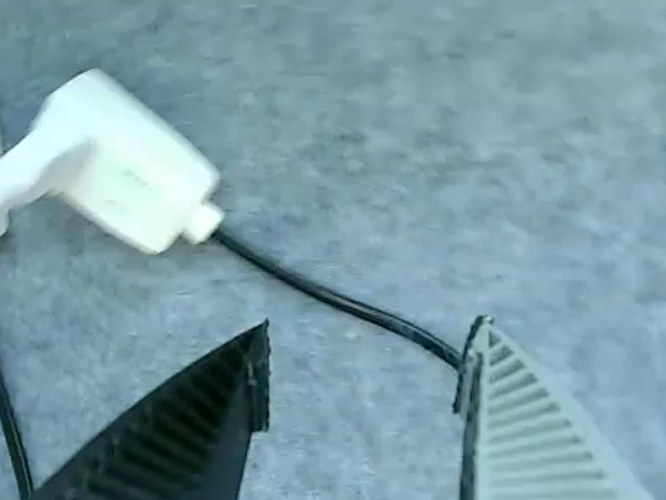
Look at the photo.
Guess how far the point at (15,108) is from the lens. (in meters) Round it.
0.19 meters
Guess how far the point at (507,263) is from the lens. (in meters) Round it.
0.21 meters
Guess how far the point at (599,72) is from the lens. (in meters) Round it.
0.19 meters
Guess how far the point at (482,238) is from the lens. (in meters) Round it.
0.20 meters
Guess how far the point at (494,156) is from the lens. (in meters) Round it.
0.19 meters
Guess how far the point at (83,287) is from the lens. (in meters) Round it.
0.21 meters
